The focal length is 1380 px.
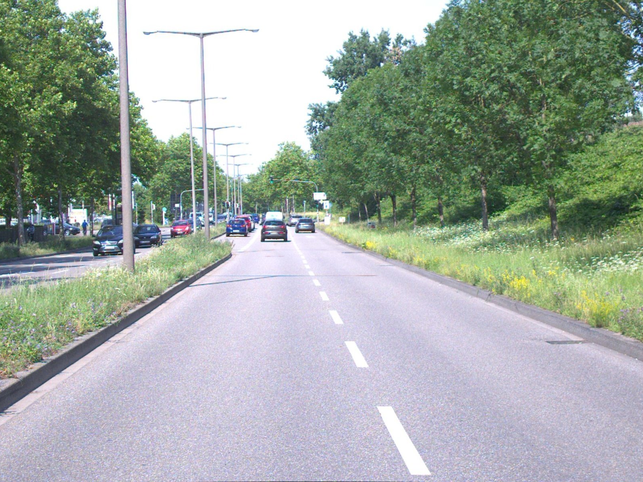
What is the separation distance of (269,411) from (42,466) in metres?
2.72

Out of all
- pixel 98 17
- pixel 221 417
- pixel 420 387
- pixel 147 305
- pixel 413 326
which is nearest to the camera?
pixel 221 417

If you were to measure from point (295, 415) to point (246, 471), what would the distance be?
2512 millimetres

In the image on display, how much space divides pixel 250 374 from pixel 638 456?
524 centimetres

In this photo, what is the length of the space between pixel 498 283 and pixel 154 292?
777 cm

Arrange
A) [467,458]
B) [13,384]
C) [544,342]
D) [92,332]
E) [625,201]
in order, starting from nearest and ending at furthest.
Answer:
[467,458], [13,384], [92,332], [544,342], [625,201]

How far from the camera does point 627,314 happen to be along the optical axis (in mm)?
17017

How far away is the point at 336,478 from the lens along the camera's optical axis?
8.10m

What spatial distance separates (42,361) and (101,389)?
1031 mm

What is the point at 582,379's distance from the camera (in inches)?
517

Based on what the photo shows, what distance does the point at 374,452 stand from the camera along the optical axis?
9000 mm

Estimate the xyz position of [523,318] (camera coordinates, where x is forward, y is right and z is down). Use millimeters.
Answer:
(21010, 3079, 1168)

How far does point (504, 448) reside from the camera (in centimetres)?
917

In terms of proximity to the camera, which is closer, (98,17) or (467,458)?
(467,458)

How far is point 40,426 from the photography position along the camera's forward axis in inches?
397

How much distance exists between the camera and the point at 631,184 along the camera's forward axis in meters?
50.6

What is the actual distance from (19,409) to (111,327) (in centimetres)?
604

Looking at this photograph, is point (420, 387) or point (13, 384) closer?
point (13, 384)

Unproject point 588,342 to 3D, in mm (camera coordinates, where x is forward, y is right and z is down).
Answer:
(17141, 3311, 1256)

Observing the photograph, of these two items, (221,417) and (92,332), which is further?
(92,332)

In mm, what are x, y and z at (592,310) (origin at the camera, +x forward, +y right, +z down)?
(18602, 3647, 932)

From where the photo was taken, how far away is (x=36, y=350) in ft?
42.4

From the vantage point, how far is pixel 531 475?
820 cm
